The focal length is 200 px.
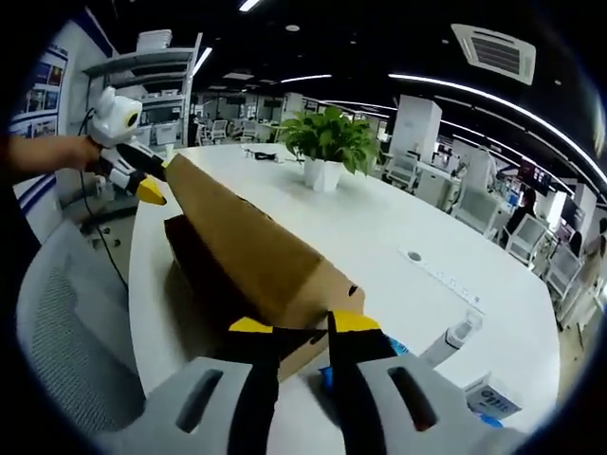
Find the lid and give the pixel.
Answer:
(256, 246)

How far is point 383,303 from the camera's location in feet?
1.040

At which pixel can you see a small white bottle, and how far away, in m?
[453,339], 0.153 m

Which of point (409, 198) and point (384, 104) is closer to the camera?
point (409, 198)

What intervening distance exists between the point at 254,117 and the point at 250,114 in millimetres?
191

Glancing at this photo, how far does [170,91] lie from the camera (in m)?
2.149

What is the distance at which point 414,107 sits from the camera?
13.741 feet

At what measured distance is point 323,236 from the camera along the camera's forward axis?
48.5 centimetres

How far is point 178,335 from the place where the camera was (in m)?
0.204

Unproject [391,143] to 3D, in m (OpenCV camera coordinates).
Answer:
(2.483, -2.324, 5.038)

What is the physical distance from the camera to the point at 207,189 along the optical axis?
0.155 metres

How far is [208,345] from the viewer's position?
0.677 feet

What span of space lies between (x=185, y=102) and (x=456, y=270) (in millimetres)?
2454

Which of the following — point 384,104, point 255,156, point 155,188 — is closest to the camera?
point 155,188

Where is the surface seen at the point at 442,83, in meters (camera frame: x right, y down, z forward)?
(2.672, -2.731, 2.446)

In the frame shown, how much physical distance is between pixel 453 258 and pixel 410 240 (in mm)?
158

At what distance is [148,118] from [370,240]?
5731 millimetres

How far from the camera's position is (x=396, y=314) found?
0.296 metres

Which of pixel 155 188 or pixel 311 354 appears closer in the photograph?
pixel 311 354

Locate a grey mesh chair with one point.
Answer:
[66,341]
